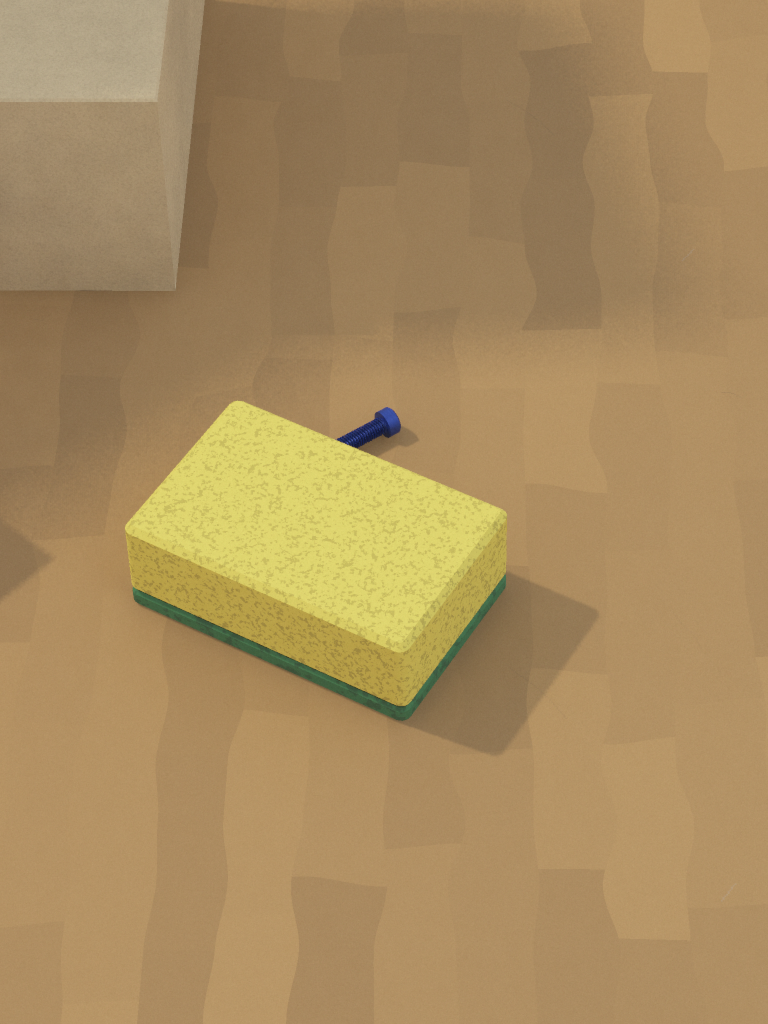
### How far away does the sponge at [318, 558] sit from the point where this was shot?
903 mm

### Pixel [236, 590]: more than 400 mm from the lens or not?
yes

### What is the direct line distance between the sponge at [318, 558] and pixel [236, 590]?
26 mm

